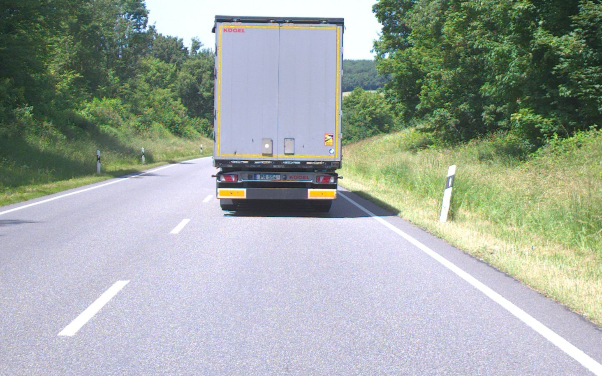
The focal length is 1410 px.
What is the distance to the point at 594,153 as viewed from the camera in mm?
33993

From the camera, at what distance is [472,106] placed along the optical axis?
60195mm

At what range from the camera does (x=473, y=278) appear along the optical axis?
52.2ft

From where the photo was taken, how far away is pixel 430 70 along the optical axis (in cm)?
7542

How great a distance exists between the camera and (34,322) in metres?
11.8

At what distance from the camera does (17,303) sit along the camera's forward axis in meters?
13.1

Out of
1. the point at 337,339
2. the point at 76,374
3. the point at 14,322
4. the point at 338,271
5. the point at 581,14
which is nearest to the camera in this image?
the point at 76,374

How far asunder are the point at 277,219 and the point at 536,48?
17.6 m

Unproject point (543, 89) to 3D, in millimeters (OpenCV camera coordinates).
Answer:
(6964, -2812, 40443)

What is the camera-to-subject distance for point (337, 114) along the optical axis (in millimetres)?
26919

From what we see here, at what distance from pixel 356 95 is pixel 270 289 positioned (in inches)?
490

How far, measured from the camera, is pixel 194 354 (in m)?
10.1

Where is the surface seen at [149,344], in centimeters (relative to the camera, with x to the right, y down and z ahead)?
(-113, 116, 1053)

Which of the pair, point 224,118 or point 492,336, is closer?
point 492,336

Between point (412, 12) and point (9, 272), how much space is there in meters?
62.6

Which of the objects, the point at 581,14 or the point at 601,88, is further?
the point at 581,14

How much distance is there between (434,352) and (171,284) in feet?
16.9

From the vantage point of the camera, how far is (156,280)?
50.3 feet

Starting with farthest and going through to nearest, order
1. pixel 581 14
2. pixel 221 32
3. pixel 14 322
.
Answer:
pixel 581 14 → pixel 221 32 → pixel 14 322

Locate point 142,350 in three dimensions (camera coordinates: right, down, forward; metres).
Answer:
(-1.16, 1.18, 10.35)

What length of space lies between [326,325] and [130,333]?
166 cm

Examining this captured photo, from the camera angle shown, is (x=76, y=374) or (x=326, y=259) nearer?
(x=76, y=374)

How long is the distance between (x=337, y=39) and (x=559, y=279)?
42.2ft
